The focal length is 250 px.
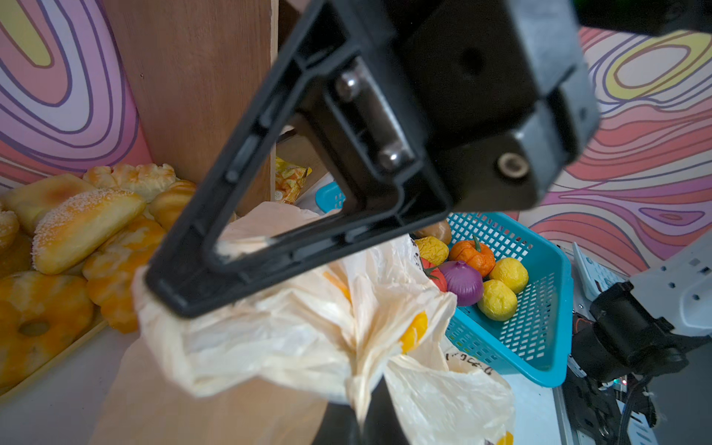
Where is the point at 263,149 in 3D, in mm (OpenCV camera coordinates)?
(-23, -16, 61)

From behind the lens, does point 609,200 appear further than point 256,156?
Yes

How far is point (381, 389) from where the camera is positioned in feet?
0.233

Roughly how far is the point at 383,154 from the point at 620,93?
63.0cm

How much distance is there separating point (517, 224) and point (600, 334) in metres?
0.176

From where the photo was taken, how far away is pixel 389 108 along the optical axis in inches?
2.48

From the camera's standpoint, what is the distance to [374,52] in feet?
0.197

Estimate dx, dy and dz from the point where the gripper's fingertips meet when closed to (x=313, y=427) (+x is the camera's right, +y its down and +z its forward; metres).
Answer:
(-0.018, 0.031, 0.010)

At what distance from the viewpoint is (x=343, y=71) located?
0.061 meters

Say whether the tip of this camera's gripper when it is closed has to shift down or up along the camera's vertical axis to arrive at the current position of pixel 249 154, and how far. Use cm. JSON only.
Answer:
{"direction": "up", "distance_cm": 6.6}

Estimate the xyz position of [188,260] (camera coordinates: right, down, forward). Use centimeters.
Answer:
(-4.2, 1.0, 6.1)

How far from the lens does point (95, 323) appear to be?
0.898 ft

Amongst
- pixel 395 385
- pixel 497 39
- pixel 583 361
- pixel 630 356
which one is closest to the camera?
pixel 497 39

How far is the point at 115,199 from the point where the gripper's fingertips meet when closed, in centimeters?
36.7

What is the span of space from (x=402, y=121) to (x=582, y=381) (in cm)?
48.0

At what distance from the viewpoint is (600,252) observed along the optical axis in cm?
58.8

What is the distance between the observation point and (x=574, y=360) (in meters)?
0.356

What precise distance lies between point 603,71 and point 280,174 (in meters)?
0.610

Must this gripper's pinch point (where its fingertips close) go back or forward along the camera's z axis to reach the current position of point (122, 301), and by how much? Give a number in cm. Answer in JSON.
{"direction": "forward", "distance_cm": 16.8}

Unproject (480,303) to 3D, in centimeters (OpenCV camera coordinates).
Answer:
(19.4, 12.6, 39.6)

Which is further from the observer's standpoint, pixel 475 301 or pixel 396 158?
pixel 475 301

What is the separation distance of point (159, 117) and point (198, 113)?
3.76 inches

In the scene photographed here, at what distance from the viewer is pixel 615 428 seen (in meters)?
0.317

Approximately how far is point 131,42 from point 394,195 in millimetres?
475

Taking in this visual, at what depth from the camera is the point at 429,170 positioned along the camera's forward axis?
0.070 meters

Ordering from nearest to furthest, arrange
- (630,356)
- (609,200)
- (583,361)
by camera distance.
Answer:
(630,356), (583,361), (609,200)

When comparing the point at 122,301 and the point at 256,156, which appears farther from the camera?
the point at 122,301
